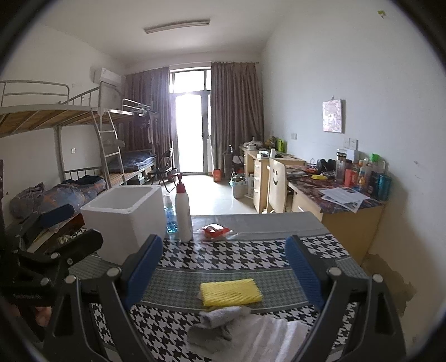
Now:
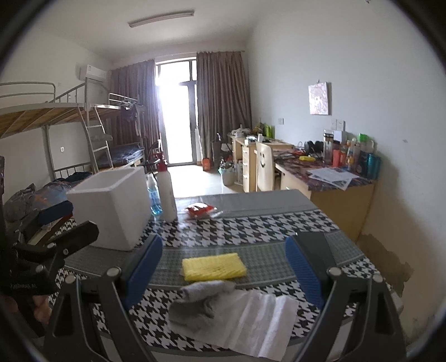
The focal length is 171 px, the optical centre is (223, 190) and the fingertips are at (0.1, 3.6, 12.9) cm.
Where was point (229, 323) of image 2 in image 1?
[245, 346]
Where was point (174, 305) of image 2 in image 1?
[194, 329]
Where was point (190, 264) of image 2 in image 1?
[208, 289]
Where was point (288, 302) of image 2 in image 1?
[299, 327]
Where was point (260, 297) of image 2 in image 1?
[273, 321]
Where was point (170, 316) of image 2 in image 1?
[188, 338]
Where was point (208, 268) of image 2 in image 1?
[226, 294]
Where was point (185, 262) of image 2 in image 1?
[204, 287]
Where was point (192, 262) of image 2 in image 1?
[210, 287]
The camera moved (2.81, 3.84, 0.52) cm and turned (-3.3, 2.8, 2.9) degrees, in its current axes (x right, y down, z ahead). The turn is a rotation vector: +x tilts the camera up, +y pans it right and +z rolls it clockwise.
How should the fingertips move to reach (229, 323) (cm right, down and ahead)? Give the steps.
In image 1: (245, 346)
Lens distortion: too large to triangulate
Depth: about 20.0 cm
Right of the camera: about 1.0 cm
Down from the camera: about 20.2 cm
Offset = (right, down, depth) - fingertips = (1.0, 20.2, 20.0) - (0.1, 3.6, 12.9) = (0.9, 16.6, 7.1) cm
Would the fingertips close on that exact spot? no
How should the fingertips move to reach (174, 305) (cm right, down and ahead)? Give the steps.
In image 1: (194, 329)
Lens distortion: too large to triangulate
Depth: about 21.2 cm
Right of the camera: about -7.6 cm
Down from the camera: about 17.9 cm
Offset = (right, down, depth) - fingertips = (-7.6, 17.9, 21.2) - (0.1, 3.6, 12.9) = (-7.7, 14.3, 8.3) cm
Would the fingertips close on that exact spot? no
